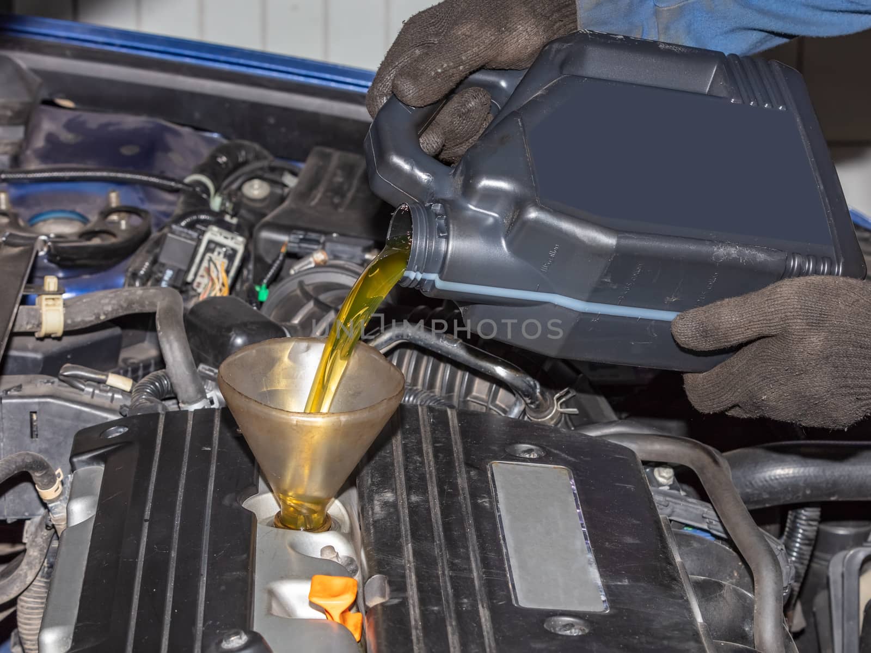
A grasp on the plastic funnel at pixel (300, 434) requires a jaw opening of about 112 mm.
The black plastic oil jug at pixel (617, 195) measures 214 mm across.
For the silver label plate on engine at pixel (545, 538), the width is 50 mm.
